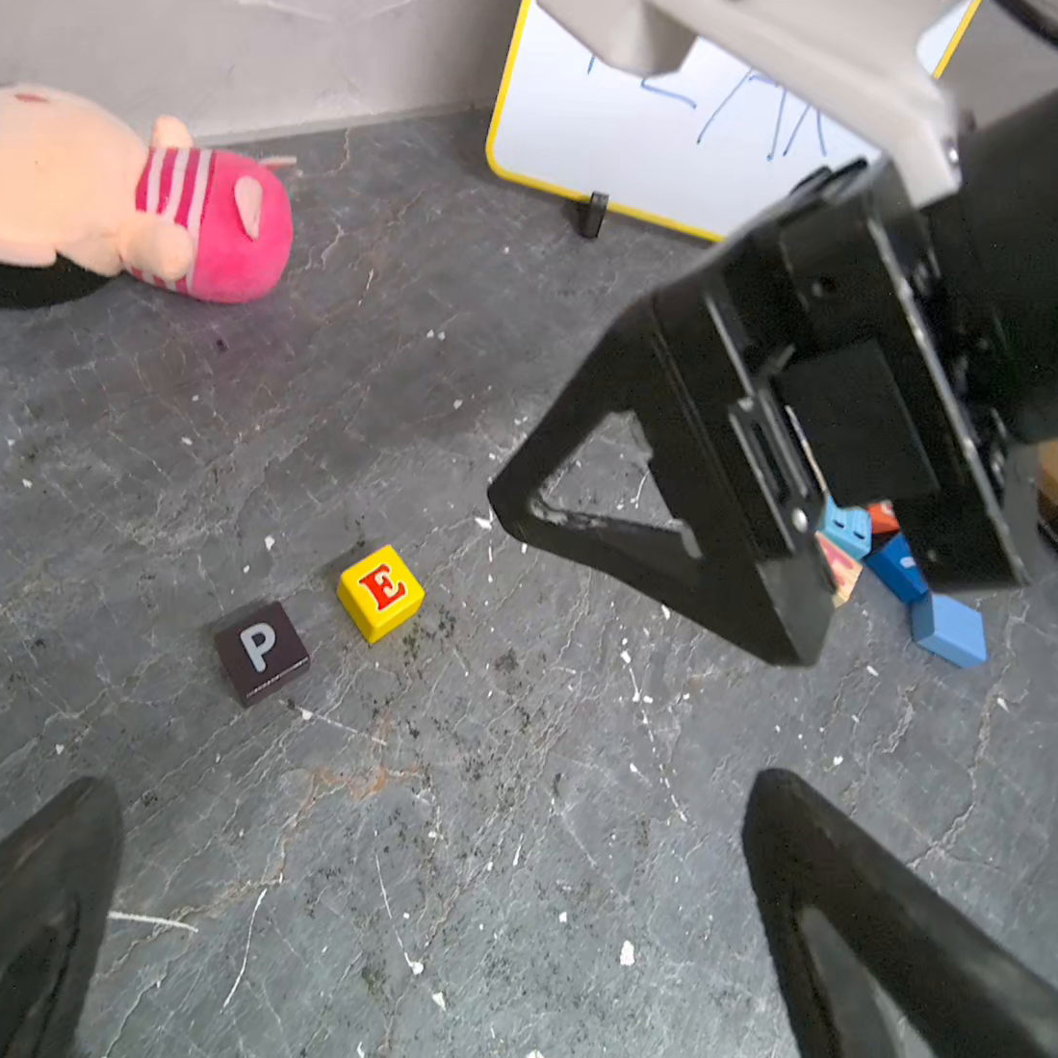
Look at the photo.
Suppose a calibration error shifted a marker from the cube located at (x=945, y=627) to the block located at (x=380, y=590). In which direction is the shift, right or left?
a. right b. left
b
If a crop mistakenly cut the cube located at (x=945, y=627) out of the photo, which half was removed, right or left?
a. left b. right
b
